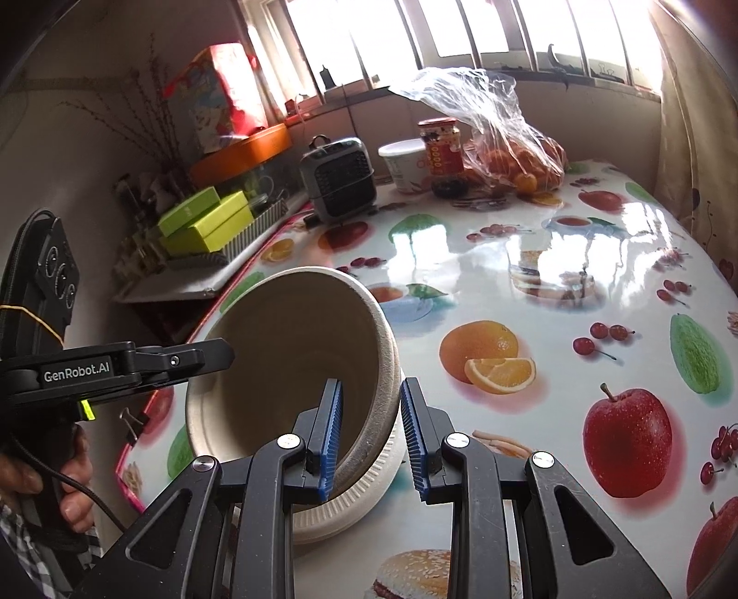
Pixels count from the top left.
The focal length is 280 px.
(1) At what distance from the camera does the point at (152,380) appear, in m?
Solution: It's 0.103 m away.
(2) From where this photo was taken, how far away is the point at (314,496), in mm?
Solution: Depth: 65 mm.
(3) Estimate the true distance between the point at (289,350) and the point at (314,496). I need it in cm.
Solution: It's about 12.2 cm.
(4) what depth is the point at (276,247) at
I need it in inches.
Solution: It's 18.7 in away.
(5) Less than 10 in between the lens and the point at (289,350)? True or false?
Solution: True
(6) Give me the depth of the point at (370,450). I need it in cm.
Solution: Somewhere near 9.3 cm.
